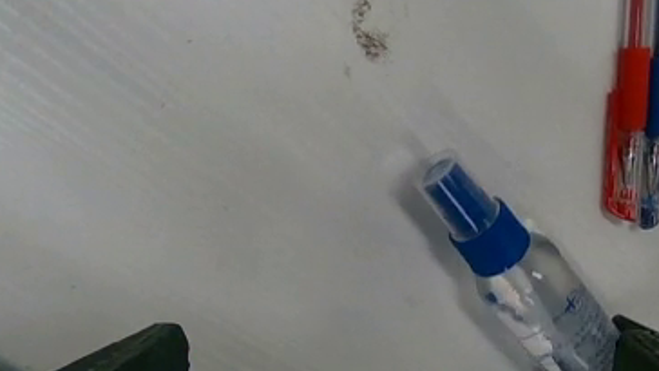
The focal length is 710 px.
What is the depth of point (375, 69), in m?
0.22
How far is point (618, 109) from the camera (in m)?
0.26
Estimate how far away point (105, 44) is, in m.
0.19
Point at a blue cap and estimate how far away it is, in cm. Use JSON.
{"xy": [487, 234], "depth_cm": 22.1}
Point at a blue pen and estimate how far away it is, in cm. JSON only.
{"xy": [656, 171], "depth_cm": 27.1}
